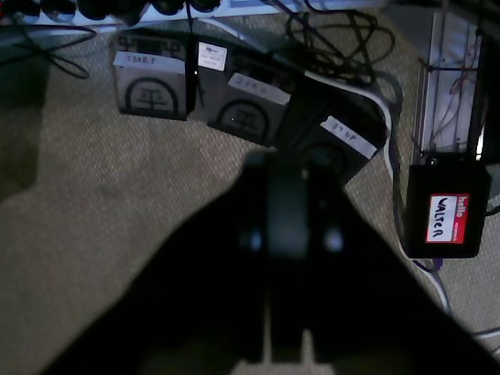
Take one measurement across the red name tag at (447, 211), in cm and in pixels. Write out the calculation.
Actual size ≈ 6.7 cm
Endpoints: (445, 243), (449, 193)
Size in the image = sqrt((449 - 445)^2 + (243 - 193)^2) = 50 px
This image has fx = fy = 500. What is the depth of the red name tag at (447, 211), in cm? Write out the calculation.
Distance from the camera = focal length * actual size / size in the image = 500 * 6.7 / 50 = 67.0 cm
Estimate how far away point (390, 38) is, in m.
0.615
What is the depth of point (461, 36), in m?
0.547
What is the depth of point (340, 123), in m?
0.641
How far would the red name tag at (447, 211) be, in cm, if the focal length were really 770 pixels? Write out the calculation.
Distance from the camera = focal length * actual size / size in the image = 770 * 6.7 / 50 = 103.2 cm
